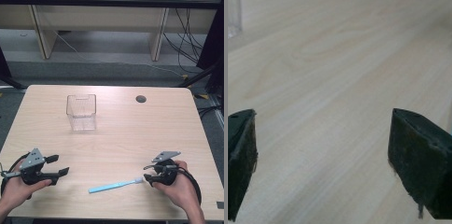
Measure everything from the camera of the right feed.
### The spot at pixel (451, 147) or the spot at pixel (323, 61), farther from camera?
[A] the spot at pixel (451, 147)
[B] the spot at pixel (323, 61)
[B]

### What depth does the camera see the spot at pixel (291, 177) at?
[A] 7.5 cm
[B] 15.1 cm
[B]

### Say which is nearer to the lens: the spot at pixel (427, 131) or the spot at pixel (444, 107).
[A] the spot at pixel (427, 131)
[B] the spot at pixel (444, 107)
[A]

### The spot at pixel (266, 119) is how far from the camera?
[A] 17.8 cm
[B] 34.5 cm
[C] 9.2 cm
[D] 66.8 cm
[A]

### The spot at pixel (291, 177) to the spot at pixel (266, 119), how far?
[A] 3.2 cm
[B] 8.5 cm
[C] 2.0 cm
[D] 5.2 cm
[D]

### How far into the scene is the spot at pixel (374, 150), counting from the camera?
[A] 39.7 cm
[B] 18.1 cm
[B]

### For the log: distance between the spot at pixel (451, 147) and the spot at pixel (374, 150)?
[A] 3.9 cm
[B] 18.3 cm
[C] 10.9 cm
[D] 6.6 cm
[C]

